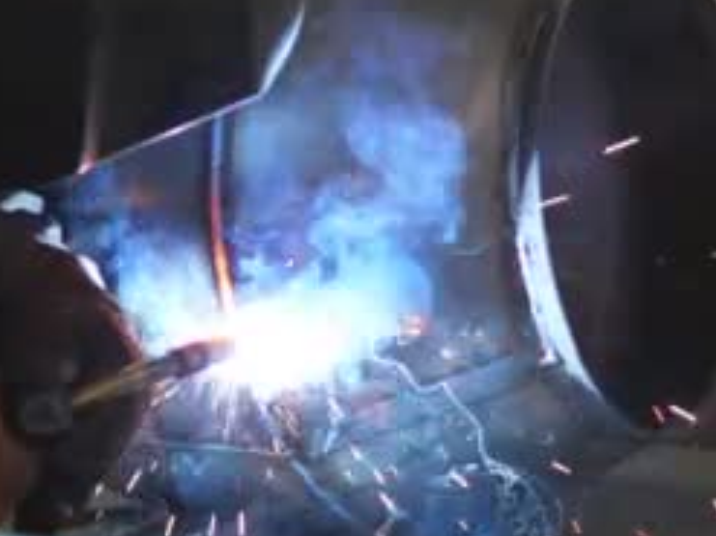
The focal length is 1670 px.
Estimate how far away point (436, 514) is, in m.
1.270
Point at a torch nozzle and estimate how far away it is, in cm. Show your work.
Location: (155, 372)
Edge pixels: (71, 404), (233, 343)
Span in pixels = √((233 − 71)² + (404 − 343)²) = 173 px
Actual span ≈ 11.0 cm
Distance from the camera = focal length × actual span ÷ span in pixels = 1670 × 11.0 ÷ 173 = 106.2 cm
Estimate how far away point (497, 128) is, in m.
1.172
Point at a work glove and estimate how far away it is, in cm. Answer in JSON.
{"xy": [33, 343], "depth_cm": 107.3}
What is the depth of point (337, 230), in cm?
119.8
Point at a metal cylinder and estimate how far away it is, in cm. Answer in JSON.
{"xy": [473, 155], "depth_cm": 116.9}
